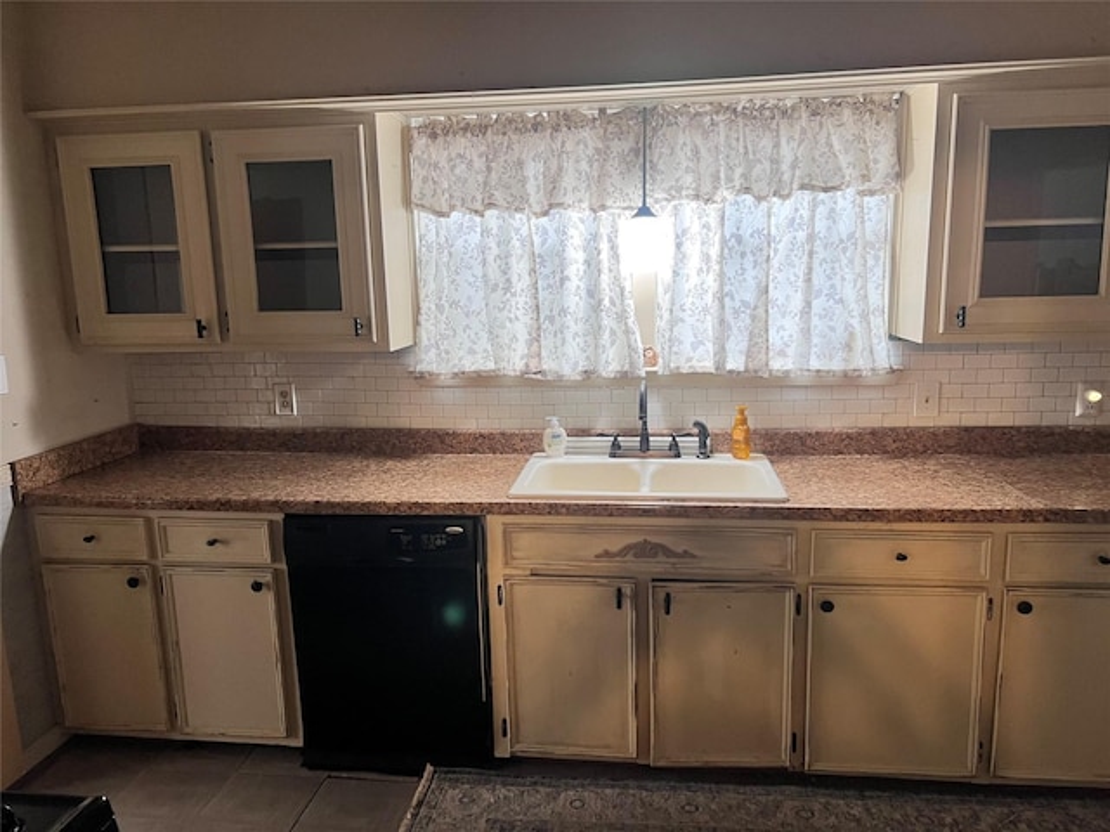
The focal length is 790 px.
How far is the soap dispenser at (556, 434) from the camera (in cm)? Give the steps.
Opposite edges: (555, 416), (554, 457)
Actual size ≈ 13.6 cm
Size in the image = √((555 − 554)² + (457 − 416)²) = 41 px
Depth = focal length × actual size ÷ size in the image = 790 × 13.6 ÷ 41 = 262.0 cm
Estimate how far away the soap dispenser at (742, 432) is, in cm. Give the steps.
Opposite edges: (741, 404), (740, 460)
Actual size ≈ 18.1 cm
Size in the image = √((741 − 740)² + (460 − 404)²) = 56 px
Depth = focal length × actual size ÷ size in the image = 790 × 18.1 ÷ 56 = 255.3 cm
